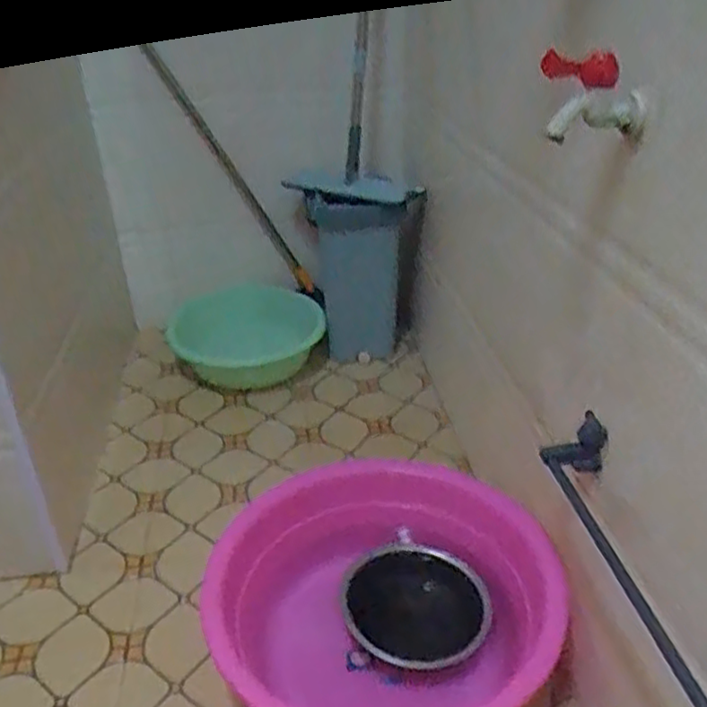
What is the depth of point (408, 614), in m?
0.914
